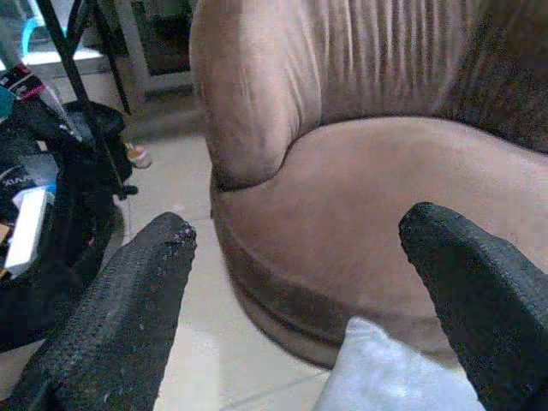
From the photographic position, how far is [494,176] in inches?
26.52

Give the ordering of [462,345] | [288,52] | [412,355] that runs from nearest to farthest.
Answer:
[462,345] → [412,355] → [288,52]

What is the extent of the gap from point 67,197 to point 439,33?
101.8cm

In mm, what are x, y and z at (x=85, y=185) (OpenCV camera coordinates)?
(-588, -65, 1054)

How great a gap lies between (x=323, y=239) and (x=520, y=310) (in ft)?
1.70

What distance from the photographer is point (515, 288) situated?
6.3 centimetres

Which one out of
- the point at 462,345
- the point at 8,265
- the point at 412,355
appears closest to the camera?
the point at 462,345

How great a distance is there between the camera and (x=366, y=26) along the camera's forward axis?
764mm

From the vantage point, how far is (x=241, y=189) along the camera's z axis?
2.246 ft

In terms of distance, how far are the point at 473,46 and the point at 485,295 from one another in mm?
906

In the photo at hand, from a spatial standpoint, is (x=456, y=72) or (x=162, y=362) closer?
(x=162, y=362)

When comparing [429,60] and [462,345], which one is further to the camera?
[429,60]

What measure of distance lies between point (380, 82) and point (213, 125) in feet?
1.48

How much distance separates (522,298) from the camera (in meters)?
0.06

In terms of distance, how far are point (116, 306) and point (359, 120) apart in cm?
86.9

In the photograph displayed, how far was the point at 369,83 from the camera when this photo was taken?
819mm

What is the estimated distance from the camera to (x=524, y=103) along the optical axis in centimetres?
76.4

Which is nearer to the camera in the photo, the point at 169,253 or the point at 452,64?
the point at 169,253

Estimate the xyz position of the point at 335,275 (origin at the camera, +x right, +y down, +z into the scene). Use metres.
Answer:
(0.088, 0.108, 0.550)

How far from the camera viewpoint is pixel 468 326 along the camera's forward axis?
7.5 cm

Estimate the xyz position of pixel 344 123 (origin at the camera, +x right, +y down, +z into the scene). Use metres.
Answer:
(0.161, -0.204, 0.859)

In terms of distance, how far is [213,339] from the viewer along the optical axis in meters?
0.86
